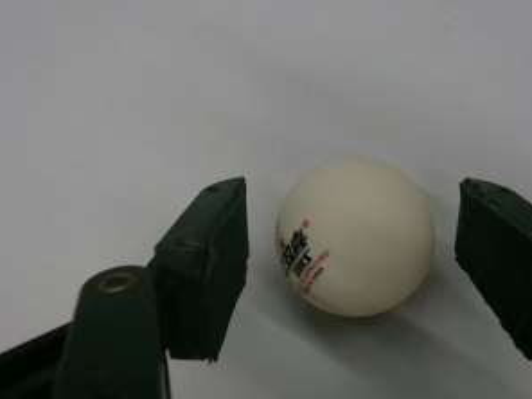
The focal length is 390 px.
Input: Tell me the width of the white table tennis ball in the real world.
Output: 3.6 cm.
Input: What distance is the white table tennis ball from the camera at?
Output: 8.2 cm.
